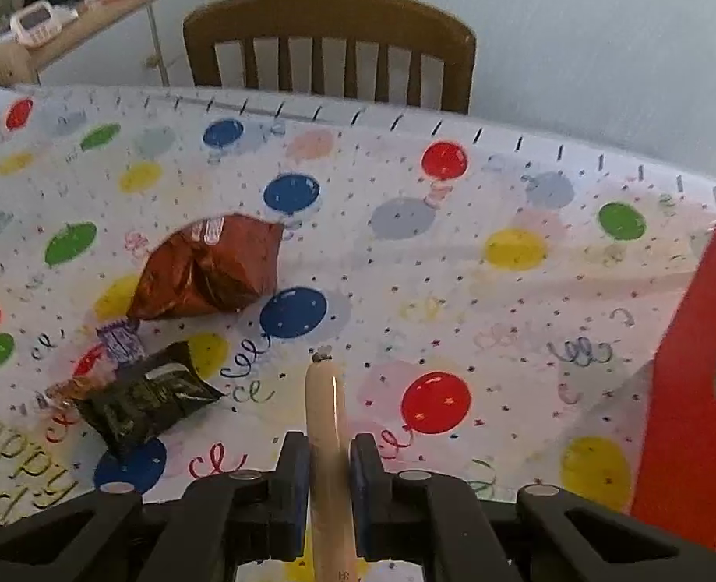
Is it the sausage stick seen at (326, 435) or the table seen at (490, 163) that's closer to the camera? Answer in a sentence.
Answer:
The sausage stick is nearer.
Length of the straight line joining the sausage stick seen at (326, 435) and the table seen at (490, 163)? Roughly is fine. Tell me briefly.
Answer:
Approximately 39 centimeters.
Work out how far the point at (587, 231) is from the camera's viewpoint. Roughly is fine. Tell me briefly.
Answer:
41 centimeters.
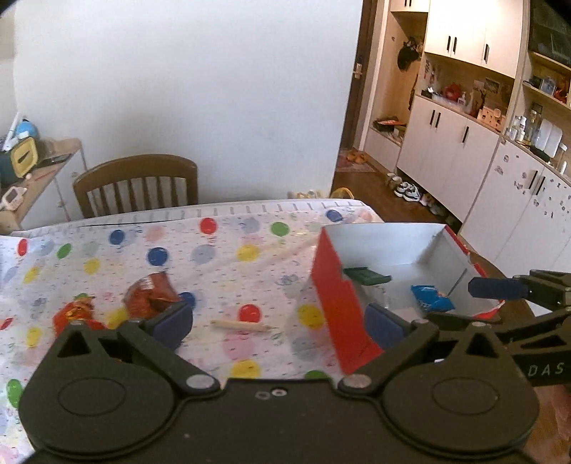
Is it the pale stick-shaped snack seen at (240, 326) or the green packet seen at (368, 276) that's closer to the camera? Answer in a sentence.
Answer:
The pale stick-shaped snack is nearer.
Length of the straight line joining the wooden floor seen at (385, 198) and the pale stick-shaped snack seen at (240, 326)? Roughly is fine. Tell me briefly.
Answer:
Approximately 223 centimeters.
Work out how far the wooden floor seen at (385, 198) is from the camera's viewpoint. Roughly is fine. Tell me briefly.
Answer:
229 centimeters.
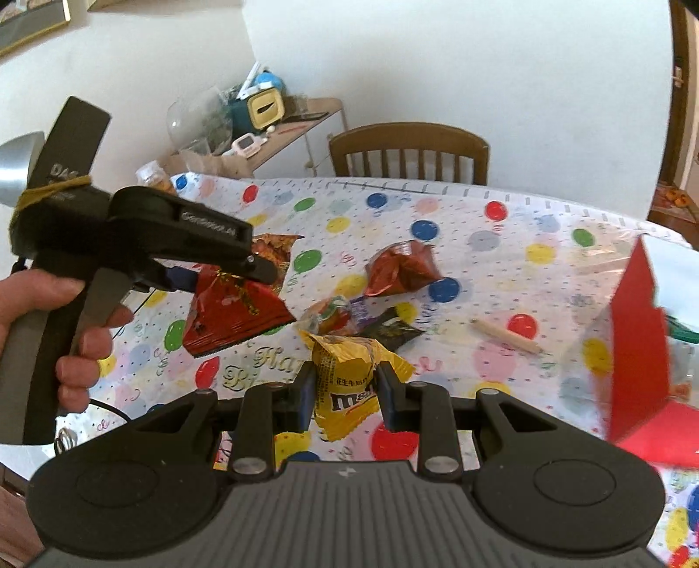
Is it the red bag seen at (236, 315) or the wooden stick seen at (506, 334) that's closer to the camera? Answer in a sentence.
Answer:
The red bag is nearer.
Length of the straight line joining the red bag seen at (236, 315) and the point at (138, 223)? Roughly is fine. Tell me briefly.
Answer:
Approximately 12 centimeters.
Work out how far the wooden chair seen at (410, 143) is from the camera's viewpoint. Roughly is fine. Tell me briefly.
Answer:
82 centimeters.
